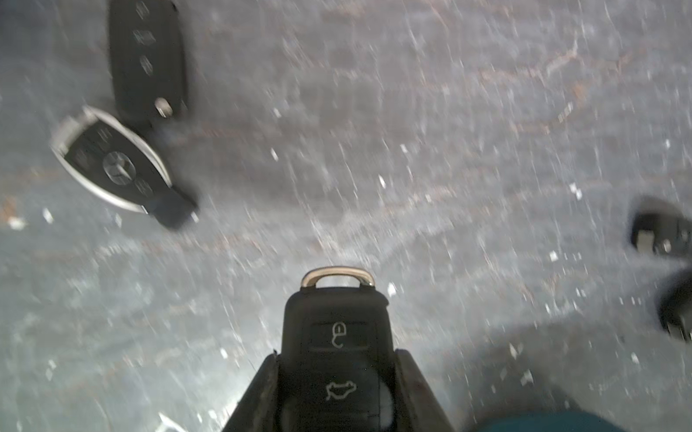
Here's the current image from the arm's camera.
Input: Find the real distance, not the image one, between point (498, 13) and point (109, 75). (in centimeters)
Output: 25.9 cm
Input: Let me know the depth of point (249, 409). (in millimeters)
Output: 70 mm
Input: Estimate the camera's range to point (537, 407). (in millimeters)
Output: 237 mm
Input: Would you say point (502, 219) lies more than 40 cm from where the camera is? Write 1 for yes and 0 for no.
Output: 0
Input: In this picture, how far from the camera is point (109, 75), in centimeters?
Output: 15.7 cm
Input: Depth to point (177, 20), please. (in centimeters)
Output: 16.3 cm
